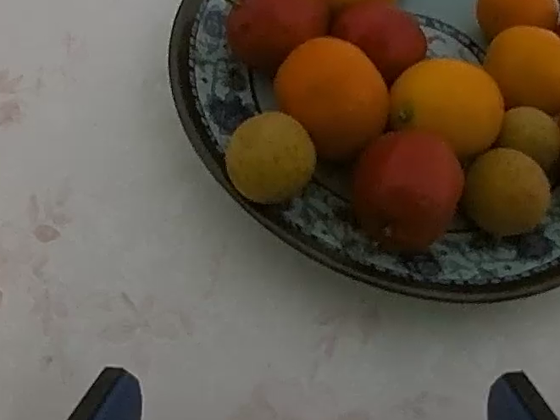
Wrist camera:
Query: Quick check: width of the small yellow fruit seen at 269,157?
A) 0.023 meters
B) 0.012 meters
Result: A
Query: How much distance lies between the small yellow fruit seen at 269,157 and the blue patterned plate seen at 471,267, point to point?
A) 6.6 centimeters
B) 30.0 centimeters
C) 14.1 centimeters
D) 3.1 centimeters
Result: A
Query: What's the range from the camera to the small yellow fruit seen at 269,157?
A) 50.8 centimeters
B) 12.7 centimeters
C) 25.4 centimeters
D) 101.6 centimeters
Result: B
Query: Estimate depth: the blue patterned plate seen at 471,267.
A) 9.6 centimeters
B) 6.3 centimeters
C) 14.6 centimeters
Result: C
